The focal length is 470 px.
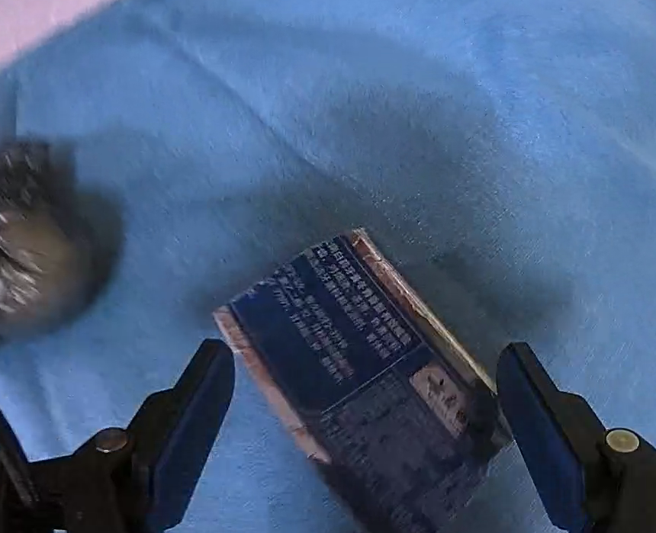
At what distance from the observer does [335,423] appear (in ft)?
0.389

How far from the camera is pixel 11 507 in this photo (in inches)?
2.44

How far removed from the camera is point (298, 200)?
0.194 m

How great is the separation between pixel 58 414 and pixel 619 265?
24.6cm

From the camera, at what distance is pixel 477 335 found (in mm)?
172

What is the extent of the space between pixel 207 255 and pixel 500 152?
5.65 inches

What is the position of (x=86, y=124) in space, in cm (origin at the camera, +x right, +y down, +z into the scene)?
(-12.4, -6.8, 20.7)

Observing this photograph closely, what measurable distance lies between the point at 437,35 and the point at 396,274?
0.550 ft

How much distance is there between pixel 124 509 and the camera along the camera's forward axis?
0.221 ft

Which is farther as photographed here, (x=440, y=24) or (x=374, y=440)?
(x=440, y=24)

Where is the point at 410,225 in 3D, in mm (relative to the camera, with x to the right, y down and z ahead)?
(34, -17, 192)

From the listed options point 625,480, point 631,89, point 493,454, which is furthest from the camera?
point 631,89

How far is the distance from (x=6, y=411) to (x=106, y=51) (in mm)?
198

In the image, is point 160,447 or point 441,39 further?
point 441,39

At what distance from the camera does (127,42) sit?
23.2 centimetres

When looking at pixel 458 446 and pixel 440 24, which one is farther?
pixel 440 24

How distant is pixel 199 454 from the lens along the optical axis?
3.68 inches

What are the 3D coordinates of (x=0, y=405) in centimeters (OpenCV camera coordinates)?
(-13.6, 6.1, 15.3)

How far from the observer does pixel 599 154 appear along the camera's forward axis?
212 millimetres

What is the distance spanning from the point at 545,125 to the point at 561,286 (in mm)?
92

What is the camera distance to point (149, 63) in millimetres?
225

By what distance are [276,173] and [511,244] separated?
10.6cm

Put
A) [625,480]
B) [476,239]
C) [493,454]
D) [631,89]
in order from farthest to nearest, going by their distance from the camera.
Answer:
1. [631,89]
2. [476,239]
3. [493,454]
4. [625,480]
